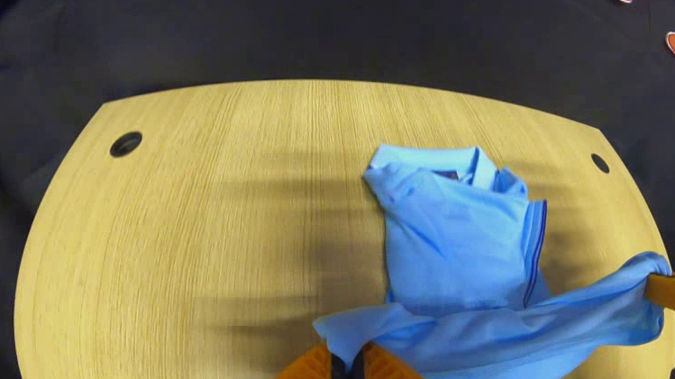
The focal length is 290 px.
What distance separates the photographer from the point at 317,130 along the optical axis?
15.69 inches

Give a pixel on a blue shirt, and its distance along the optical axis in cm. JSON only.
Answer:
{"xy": [460, 240], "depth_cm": 27.4}

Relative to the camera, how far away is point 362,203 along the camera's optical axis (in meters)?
0.32

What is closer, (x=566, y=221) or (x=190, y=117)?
(x=566, y=221)

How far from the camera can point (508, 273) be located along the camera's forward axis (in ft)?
0.82

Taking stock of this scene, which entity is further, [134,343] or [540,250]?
[540,250]

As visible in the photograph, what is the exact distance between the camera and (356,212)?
0.31 metres

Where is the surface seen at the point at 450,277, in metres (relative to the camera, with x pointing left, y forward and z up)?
(-0.108, 0.249, -0.094)

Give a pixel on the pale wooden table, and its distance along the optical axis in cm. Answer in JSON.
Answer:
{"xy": [177, 253], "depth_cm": 26.7}

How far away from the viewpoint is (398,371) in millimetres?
98

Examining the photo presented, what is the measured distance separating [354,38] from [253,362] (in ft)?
1.55

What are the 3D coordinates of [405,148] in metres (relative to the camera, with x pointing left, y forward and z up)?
(-0.088, 0.370, 0.062)

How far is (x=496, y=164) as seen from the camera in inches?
14.93

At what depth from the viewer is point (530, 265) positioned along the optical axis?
9.99 inches

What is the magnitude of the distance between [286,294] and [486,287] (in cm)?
19.4

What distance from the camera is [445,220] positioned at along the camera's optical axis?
0.950 feet

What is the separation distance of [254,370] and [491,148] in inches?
17.80

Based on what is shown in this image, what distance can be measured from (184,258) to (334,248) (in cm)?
16.0

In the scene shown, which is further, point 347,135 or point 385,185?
point 347,135
